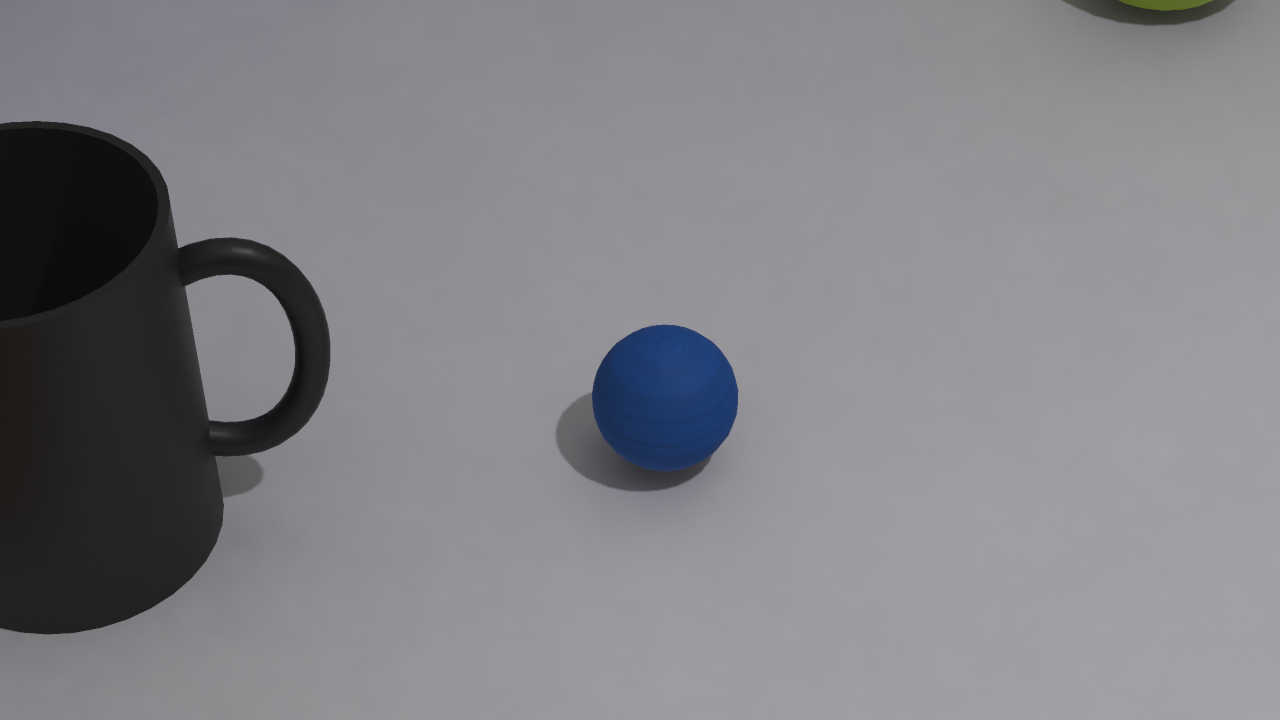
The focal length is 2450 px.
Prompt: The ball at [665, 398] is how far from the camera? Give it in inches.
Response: 27

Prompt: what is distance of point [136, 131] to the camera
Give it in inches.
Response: 33

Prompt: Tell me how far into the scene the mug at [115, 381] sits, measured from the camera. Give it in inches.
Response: 25

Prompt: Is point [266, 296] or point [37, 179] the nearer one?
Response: point [37, 179]

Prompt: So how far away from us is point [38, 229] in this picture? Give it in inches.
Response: 27

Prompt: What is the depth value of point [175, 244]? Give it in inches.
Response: 25

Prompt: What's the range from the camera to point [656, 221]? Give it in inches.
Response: 32

